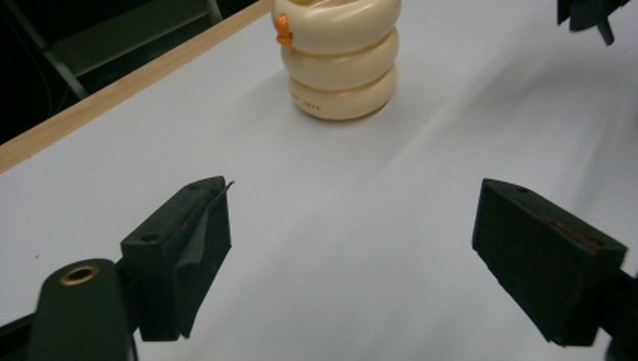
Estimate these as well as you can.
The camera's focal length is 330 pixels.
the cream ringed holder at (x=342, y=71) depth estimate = 25.6 cm
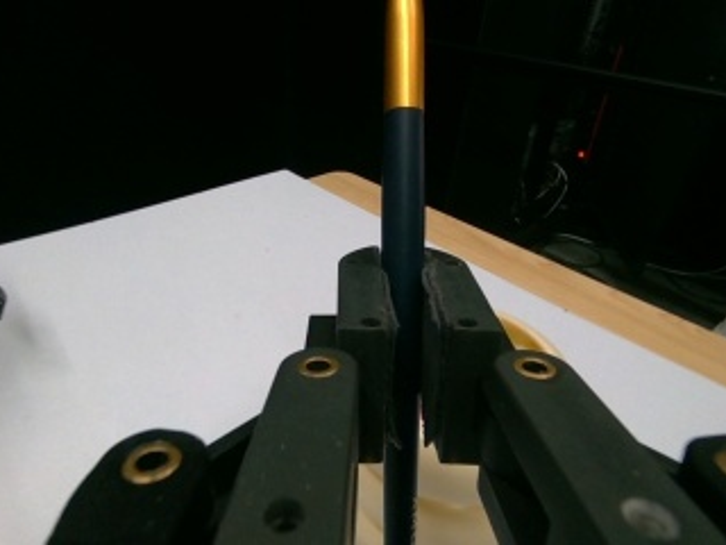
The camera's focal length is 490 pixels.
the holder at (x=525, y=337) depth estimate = 22.7 cm
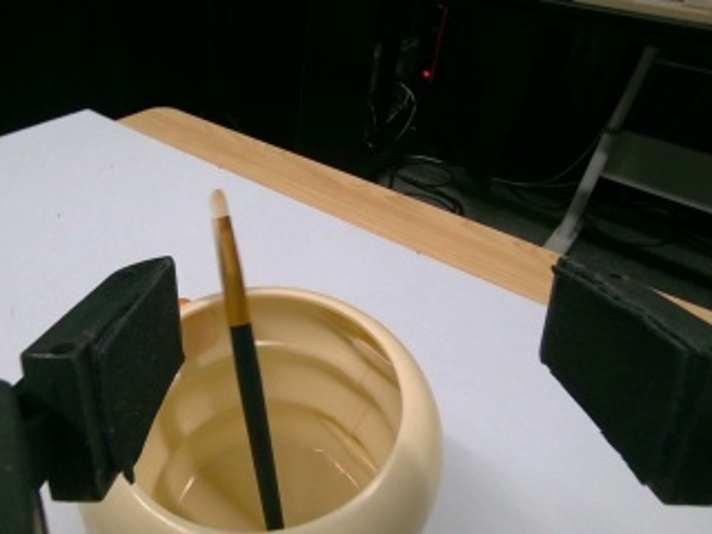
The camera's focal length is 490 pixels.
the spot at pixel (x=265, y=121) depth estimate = 153.0 cm
